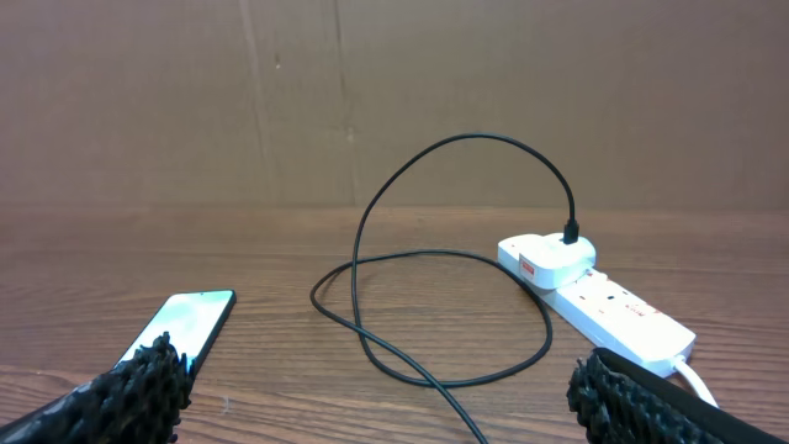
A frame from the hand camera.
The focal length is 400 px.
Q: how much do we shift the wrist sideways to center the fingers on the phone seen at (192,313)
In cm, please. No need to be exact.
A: left 20 cm
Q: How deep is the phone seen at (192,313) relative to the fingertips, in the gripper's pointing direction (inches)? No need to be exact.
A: 10 in
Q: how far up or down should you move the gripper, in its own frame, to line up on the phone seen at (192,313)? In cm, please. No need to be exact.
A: down 19 cm
